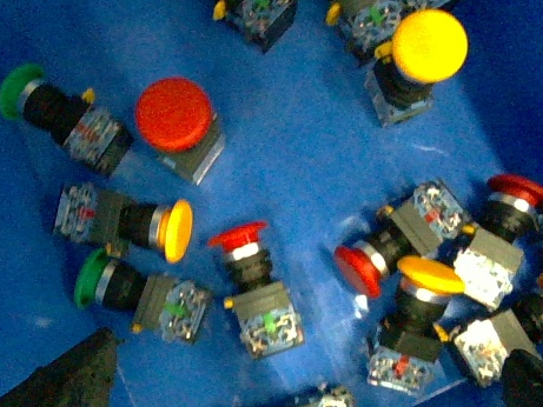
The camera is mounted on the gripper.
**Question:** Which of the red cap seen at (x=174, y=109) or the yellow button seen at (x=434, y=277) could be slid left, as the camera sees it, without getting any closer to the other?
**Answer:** the red cap

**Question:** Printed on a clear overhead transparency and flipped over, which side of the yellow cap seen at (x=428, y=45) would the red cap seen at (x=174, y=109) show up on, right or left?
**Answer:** right

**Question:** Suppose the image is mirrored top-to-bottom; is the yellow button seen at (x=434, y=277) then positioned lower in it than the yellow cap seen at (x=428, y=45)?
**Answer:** no

